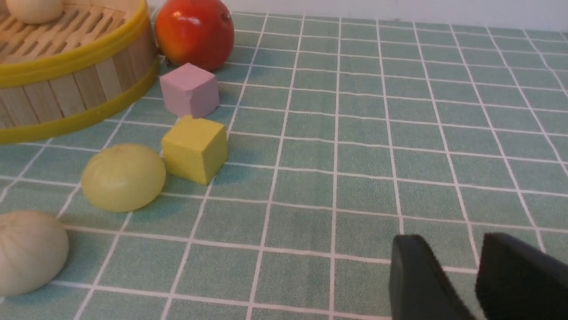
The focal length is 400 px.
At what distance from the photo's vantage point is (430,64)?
0.454 metres

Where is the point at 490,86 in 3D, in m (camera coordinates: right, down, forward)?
(0.207, -0.084, 0.424)

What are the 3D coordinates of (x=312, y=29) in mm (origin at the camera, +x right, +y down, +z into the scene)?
(25, -172, 504)

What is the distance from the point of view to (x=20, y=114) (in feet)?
1.050

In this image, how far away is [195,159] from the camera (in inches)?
11.48

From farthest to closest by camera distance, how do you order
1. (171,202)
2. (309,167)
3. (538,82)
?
(538,82), (309,167), (171,202)

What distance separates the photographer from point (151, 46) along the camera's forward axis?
39.3cm

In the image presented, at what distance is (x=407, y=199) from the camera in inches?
12.02

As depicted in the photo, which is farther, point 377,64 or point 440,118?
point 377,64

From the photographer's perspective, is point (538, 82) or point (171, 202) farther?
point (538, 82)

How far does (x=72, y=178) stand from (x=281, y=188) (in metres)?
0.159

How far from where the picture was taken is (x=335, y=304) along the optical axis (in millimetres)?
243

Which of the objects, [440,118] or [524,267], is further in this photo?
[440,118]

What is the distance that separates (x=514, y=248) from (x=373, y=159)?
236 mm

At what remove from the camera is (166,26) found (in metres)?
0.379

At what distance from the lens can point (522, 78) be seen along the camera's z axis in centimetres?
43.8

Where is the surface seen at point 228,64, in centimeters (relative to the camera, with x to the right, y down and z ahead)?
(-7.0, -11.2, 43.9)

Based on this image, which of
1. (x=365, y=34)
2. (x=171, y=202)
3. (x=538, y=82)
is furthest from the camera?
(x=365, y=34)

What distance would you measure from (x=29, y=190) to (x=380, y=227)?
25.9 centimetres

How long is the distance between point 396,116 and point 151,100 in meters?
0.234

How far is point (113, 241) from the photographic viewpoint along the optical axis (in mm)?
269

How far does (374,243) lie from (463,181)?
10.1 centimetres

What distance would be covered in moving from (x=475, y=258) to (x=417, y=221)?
0.143 ft
